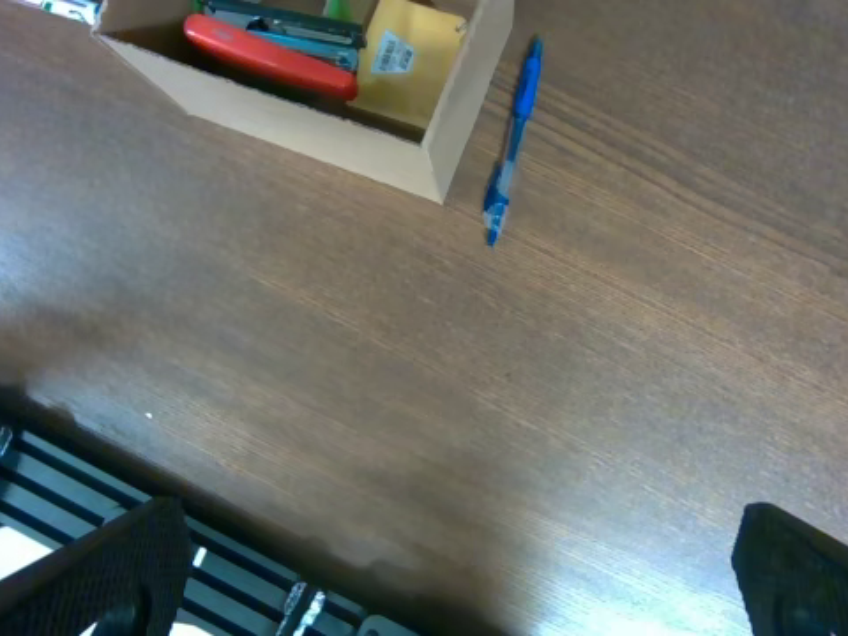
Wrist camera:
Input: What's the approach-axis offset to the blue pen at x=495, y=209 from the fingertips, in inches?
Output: approx. 12.0 in
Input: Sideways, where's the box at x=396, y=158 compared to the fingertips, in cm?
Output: left 4.0 cm
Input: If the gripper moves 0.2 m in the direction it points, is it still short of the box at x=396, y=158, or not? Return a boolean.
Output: true
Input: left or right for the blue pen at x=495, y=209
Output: right
